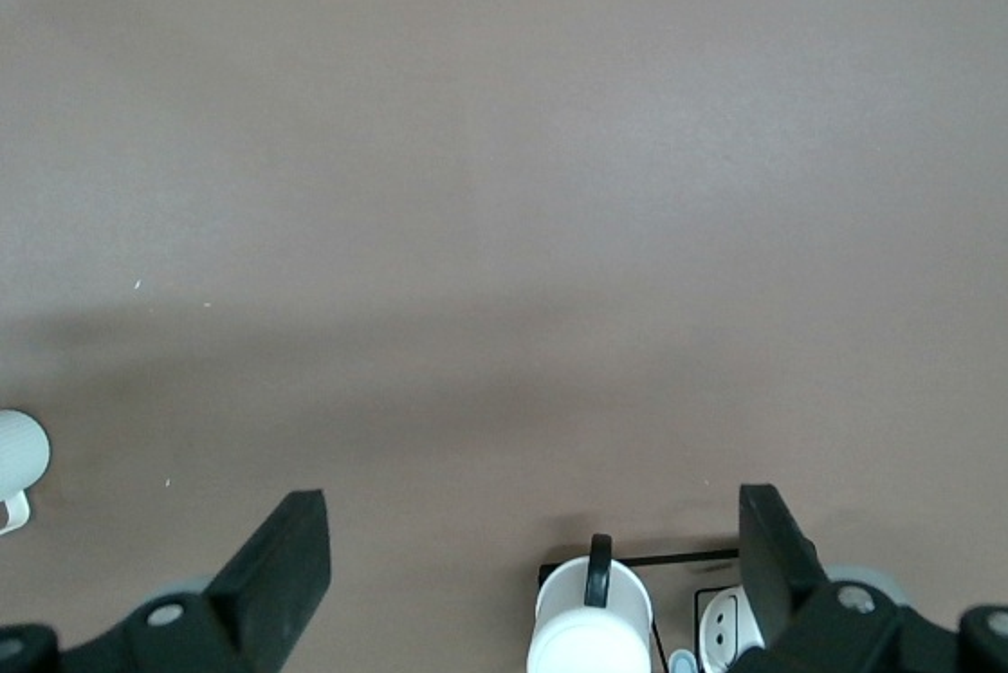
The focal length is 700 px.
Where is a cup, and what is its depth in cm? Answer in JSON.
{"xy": [595, 610], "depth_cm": 49.9}
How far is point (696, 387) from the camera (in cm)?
62.0
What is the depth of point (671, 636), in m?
0.641
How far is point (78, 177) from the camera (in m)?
0.628
